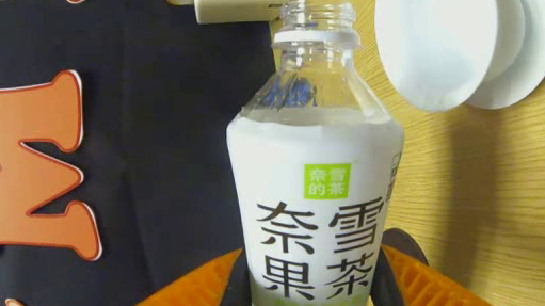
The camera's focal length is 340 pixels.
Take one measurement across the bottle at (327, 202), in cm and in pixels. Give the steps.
Physical size ≈ 4.8 cm
Edge pixels: (236, 186), (385, 213)
Size in pixels = √((385 − 236)² + (213 − 186)²) = 151 px
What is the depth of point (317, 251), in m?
0.096
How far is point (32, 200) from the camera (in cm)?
44.4
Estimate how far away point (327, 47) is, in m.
0.105
